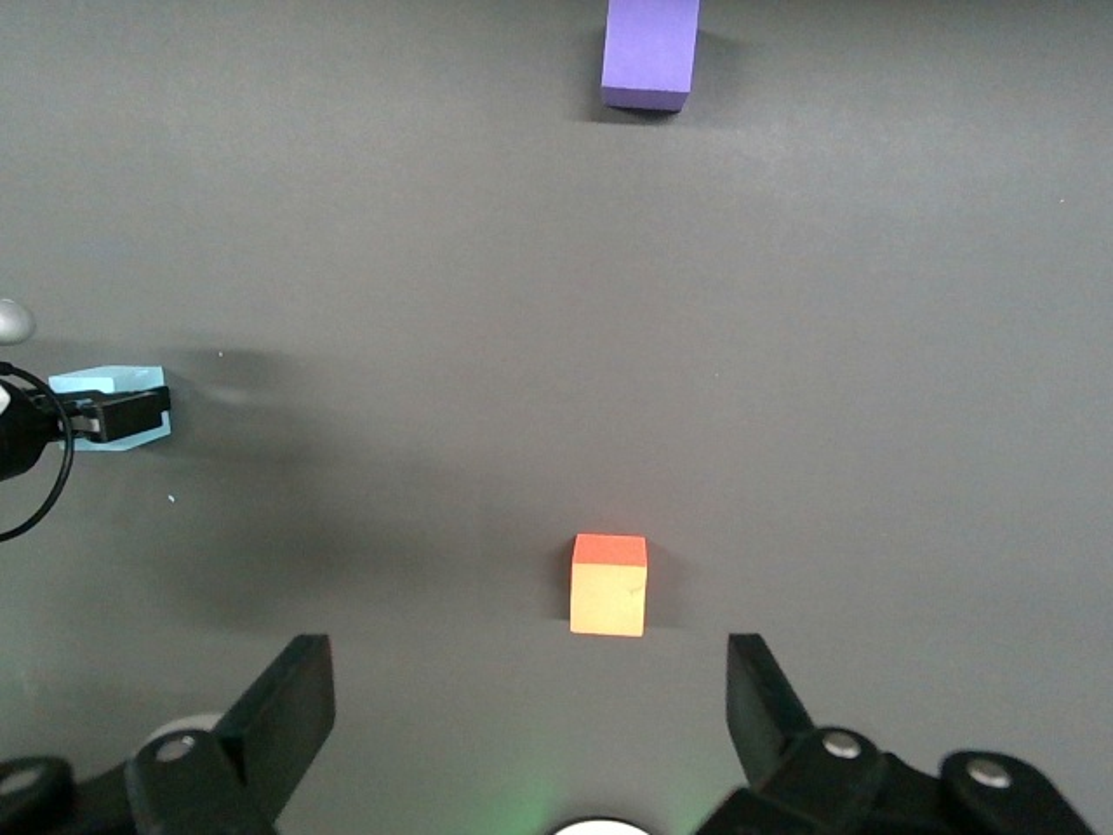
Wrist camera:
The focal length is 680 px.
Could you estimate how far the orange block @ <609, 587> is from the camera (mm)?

Somewhere near 562 mm.

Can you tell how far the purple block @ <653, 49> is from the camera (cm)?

Close to 45.5 cm.

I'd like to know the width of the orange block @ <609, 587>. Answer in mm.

Best guess: 64 mm.

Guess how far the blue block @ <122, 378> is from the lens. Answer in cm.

It's about 55.9 cm away.

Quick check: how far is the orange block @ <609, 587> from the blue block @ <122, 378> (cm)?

About 44.3 cm.

